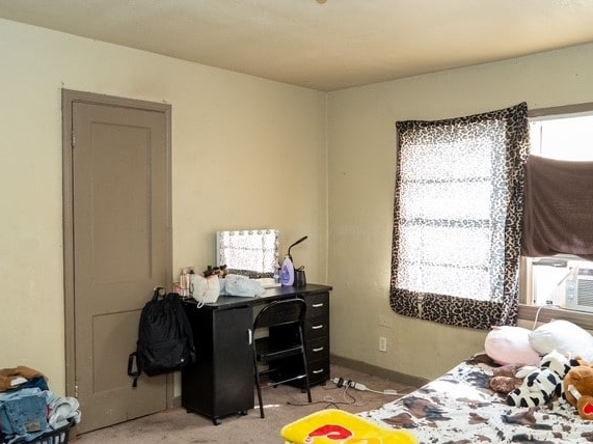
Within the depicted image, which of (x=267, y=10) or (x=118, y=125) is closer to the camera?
(x=267, y=10)

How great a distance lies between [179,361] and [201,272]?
0.76 m

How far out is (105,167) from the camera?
11.2ft

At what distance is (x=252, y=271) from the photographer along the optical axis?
419 cm

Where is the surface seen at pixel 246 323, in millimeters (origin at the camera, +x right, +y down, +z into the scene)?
(-336, 682, 3603)

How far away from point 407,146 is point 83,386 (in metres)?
2.86

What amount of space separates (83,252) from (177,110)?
1.18 metres

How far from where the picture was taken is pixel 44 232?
318cm

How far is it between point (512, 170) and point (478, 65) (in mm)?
838

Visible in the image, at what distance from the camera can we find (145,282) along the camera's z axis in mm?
3615

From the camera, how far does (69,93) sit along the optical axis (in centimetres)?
325

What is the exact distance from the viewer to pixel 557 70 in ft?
11.4

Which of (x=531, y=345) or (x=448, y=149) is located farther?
(x=448, y=149)

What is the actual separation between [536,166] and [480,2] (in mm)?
1290

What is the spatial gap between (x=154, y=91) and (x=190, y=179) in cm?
66

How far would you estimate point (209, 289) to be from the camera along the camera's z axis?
354 cm

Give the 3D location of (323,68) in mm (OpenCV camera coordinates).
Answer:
(203, -1153, 4021)

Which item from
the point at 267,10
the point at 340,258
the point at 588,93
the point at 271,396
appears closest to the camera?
the point at 267,10

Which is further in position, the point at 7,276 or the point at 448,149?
the point at 448,149

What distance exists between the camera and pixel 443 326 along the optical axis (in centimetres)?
403

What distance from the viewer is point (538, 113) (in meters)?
3.54

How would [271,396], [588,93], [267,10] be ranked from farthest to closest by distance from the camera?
[271,396], [588,93], [267,10]

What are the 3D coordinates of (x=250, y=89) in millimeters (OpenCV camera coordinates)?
(-365, -1058, 4278)
